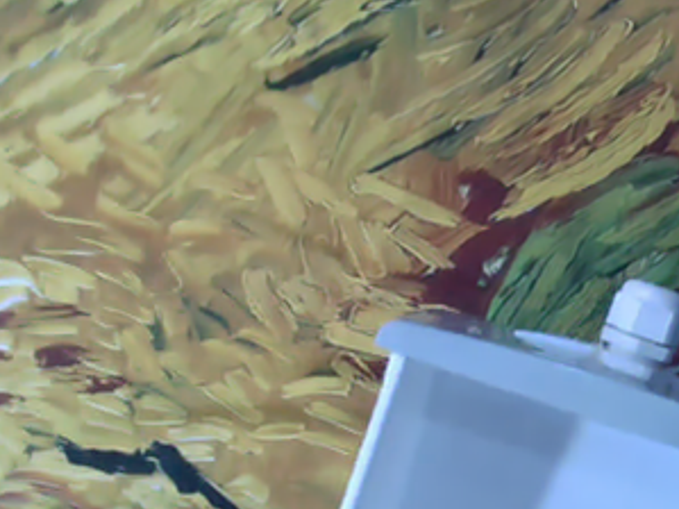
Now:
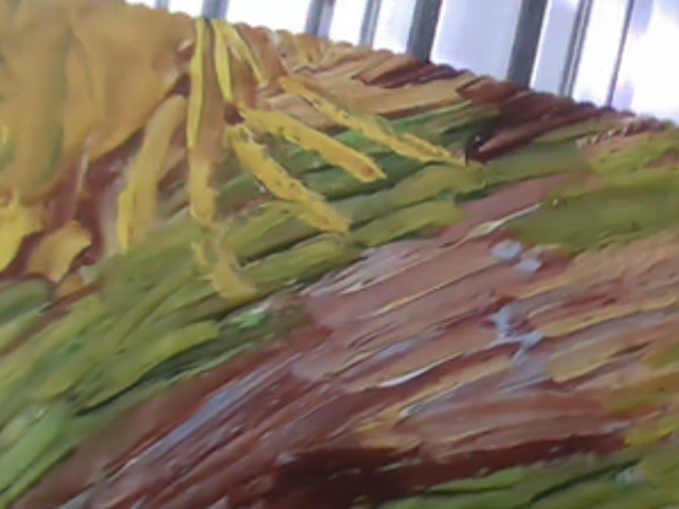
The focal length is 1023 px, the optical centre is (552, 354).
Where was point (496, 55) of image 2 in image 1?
out of view
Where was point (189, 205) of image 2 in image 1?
out of view
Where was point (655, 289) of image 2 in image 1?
out of view
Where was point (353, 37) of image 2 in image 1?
out of view
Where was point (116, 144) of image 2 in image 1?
out of view
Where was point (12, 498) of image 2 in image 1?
hidden
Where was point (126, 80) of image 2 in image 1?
out of view
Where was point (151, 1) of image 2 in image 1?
out of view
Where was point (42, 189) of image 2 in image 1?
out of view
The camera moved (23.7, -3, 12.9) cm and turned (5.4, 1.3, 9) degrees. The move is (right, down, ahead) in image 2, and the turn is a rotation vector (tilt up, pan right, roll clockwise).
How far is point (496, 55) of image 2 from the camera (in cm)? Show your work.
Same point in image 1: out of view, so can't triangulate
Depth by eye ~ 40.1 cm
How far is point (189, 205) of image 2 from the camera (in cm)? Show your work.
Same point in image 1: out of view, so can't triangulate
Depth by eye ~ 39.9 cm
